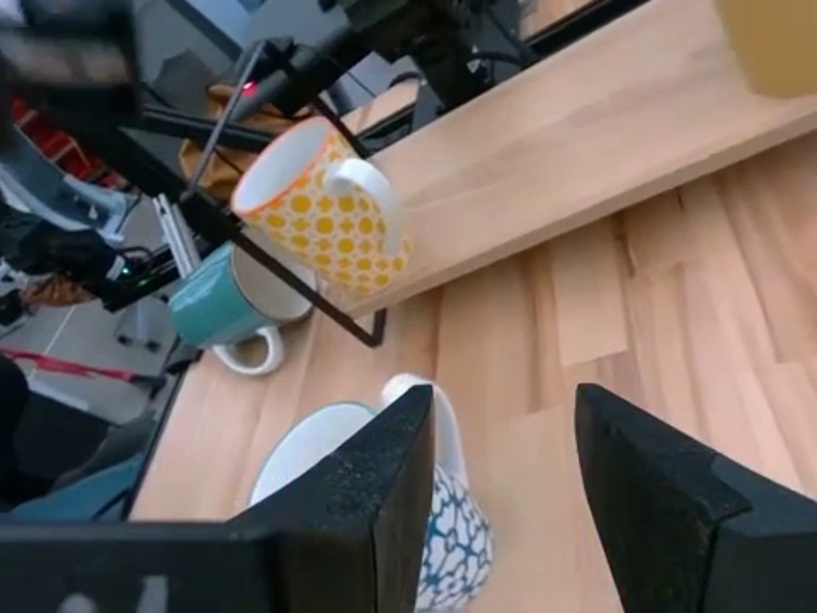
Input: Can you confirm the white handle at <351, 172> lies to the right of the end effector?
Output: No.
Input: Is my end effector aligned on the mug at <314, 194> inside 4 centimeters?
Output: No.
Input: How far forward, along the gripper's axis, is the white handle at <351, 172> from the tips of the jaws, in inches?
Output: 9.2 inches.
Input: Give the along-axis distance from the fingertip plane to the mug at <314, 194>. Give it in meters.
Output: 0.235 meters.
